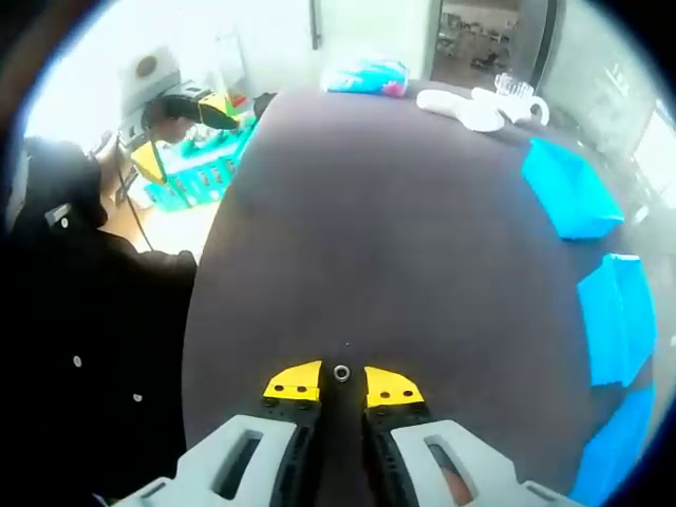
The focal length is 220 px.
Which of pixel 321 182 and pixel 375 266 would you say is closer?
pixel 375 266

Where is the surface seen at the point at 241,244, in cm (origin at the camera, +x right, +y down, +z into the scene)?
(-8.6, -1.3, 16.4)

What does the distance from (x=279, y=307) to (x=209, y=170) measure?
122.7 cm

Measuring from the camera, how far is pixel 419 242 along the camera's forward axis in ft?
0.527

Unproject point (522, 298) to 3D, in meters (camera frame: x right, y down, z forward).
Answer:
(0.136, 0.030, 0.136)

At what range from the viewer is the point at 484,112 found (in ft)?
0.732

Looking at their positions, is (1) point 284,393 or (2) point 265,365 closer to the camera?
(1) point 284,393

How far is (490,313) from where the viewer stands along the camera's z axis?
0.133m

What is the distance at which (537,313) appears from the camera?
129 mm

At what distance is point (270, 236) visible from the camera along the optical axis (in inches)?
6.57

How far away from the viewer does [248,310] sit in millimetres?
139

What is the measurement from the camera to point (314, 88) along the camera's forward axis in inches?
12.75

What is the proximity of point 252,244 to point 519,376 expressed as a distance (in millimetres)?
225

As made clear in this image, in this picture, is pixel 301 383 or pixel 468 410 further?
pixel 468 410

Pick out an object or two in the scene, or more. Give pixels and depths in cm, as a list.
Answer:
- dark table (402,231): 16.5 cm
- teal crate (194,174): 98.3 cm
- small silver nut (341,372): 12.1 cm

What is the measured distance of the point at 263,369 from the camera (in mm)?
121

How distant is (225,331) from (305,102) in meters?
0.337

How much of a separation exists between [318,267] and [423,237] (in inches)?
3.18
